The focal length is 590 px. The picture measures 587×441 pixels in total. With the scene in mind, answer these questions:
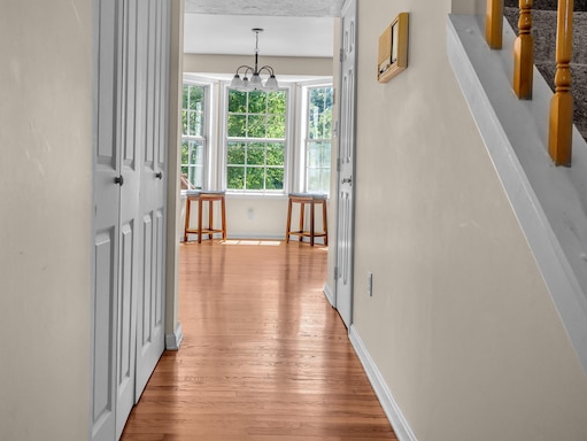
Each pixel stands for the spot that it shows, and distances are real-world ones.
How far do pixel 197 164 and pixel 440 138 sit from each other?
23.5ft

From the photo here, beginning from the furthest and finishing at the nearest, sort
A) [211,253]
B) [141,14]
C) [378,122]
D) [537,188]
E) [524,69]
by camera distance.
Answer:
[211,253] → [378,122] → [141,14] → [524,69] → [537,188]

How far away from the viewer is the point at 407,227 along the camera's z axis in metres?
2.31

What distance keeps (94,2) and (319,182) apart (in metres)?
7.43

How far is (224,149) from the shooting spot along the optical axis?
348 inches

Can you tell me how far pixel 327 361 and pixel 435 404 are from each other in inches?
52.4

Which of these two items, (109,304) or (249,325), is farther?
(249,325)

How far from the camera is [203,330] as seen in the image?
12.0 feet

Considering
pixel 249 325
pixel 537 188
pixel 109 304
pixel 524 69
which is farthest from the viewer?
pixel 249 325

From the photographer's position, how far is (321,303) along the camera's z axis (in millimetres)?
4538

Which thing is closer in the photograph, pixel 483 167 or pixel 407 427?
pixel 483 167

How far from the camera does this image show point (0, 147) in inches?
40.3

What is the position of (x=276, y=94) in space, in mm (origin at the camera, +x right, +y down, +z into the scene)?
(-265, -1922, 8889)

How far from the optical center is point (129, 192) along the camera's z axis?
7.26ft

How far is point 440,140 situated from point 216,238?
23.0 ft

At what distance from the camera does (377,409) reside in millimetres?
2531

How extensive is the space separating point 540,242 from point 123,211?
1.48 meters

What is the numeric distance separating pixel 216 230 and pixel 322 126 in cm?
222

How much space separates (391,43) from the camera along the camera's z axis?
2491 mm

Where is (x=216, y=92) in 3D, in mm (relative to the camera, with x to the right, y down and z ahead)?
(-1150, -1913, 8656)

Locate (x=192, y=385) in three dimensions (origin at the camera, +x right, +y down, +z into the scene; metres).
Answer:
(-0.47, 0.76, 2.73)

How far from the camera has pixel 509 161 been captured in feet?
4.17

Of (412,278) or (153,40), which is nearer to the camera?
(412,278)
